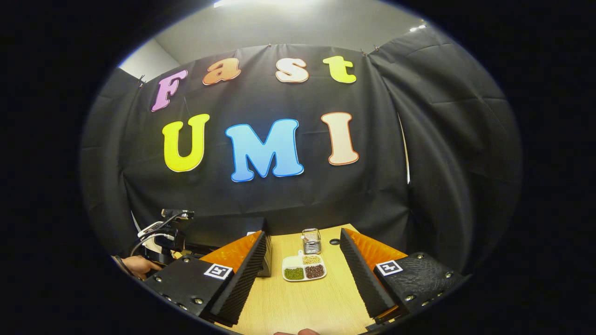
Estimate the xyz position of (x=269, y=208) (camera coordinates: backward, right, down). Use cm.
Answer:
(-69.1, -14.3, 20.5)

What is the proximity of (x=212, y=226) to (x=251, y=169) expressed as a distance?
340mm

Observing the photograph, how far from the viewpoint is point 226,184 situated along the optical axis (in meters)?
0.649

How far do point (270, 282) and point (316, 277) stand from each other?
165mm

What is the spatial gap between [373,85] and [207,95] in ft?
3.042

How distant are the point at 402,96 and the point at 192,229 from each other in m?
1.227

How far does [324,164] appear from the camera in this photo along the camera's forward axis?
2.306 feet

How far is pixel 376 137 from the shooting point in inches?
27.27

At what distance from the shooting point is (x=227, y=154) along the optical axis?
637mm

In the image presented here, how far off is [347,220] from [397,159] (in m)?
0.465

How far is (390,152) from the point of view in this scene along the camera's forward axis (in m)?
0.674

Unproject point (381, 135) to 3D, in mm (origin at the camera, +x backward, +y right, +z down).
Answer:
(-681, 437, -214)

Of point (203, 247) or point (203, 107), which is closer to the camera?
point (203, 247)

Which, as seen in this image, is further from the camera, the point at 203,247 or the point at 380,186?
the point at 380,186

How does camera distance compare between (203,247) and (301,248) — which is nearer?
(203,247)

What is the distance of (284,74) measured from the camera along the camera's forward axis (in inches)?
24.86

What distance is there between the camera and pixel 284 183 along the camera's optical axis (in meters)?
0.688

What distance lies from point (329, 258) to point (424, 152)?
2.273ft

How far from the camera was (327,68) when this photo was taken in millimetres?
653

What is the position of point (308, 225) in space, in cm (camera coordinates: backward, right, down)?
(-72.8, 5.0, 32.3)

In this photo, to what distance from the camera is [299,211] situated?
28.10 inches
